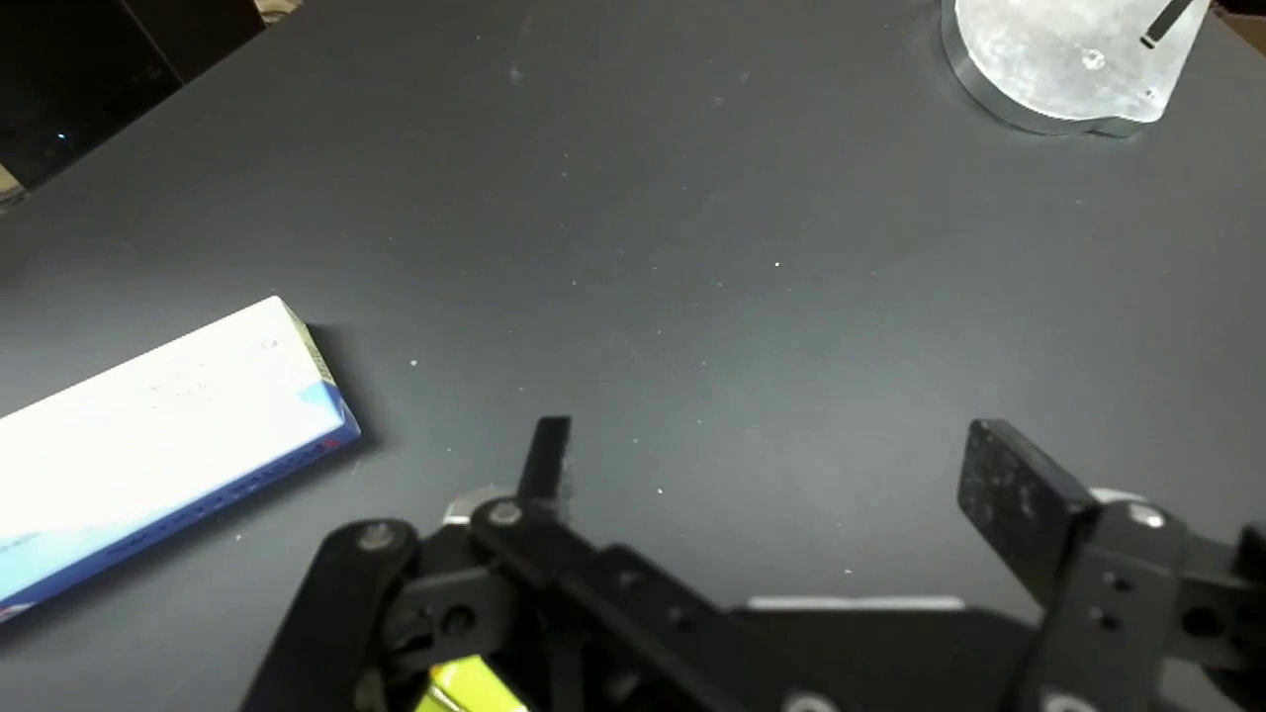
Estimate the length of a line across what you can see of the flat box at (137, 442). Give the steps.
Actual size ≈ 7.9 cm
Edges: (101, 373), (182, 528)
Size in the image = sqrt((182 - 101)^2 + (528 - 373)^2) = 175 px
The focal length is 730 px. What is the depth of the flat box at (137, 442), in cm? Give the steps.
Distance = focal length * actual size / size in the image = 730 * 7.9 / 175 = 33.0 cm
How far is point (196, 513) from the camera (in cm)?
34.4
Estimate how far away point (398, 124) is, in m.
0.432
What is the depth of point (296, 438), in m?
0.336
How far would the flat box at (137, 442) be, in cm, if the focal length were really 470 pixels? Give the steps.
Distance = focal length * actual size / size in the image = 470 * 7.9 / 175 = 21.2 cm
